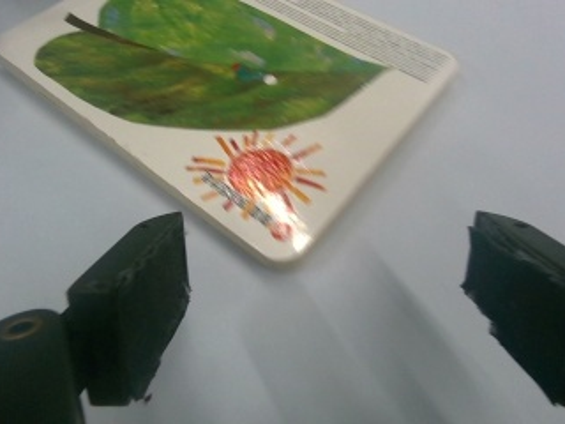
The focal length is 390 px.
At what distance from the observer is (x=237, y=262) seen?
133mm

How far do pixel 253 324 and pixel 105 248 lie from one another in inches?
2.40

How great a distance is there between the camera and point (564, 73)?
175 millimetres

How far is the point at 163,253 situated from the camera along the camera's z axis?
7.8cm

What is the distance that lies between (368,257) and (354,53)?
0.10m

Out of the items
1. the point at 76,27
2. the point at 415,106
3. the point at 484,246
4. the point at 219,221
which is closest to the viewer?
the point at 484,246

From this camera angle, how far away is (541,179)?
14.5 centimetres

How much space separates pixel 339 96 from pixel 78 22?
0.13 meters

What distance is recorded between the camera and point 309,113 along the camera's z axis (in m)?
0.15

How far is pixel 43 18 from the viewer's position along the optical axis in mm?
188

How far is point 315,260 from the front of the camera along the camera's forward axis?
0.13 meters

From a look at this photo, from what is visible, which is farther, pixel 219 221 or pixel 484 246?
pixel 219 221

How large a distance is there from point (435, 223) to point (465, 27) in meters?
0.12

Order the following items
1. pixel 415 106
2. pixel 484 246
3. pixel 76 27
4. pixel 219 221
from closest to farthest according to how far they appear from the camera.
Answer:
1. pixel 484 246
2. pixel 219 221
3. pixel 415 106
4. pixel 76 27

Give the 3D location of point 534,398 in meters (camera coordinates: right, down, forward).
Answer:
(0.071, 0.053, 0.106)

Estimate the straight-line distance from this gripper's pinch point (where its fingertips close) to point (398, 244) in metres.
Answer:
0.04

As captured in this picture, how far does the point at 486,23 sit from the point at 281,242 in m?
0.17

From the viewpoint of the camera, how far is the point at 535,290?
0.07 m

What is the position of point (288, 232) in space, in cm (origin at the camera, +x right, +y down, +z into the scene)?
(0.2, 0.7, 12.7)

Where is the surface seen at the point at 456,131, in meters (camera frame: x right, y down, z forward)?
(0.074, -0.034, 0.159)

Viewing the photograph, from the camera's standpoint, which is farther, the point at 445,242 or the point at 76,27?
the point at 76,27

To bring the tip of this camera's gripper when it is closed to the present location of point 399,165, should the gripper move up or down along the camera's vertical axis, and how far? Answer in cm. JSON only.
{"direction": "up", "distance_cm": 2.5}

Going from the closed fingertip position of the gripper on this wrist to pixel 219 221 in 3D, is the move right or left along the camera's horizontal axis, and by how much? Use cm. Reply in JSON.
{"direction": "left", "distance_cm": 3.3}

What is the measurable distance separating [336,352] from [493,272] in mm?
54

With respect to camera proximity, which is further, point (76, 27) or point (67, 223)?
point (76, 27)

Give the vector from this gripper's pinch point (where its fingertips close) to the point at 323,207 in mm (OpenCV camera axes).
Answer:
(2, -8, 19)

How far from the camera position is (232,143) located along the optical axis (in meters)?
0.14
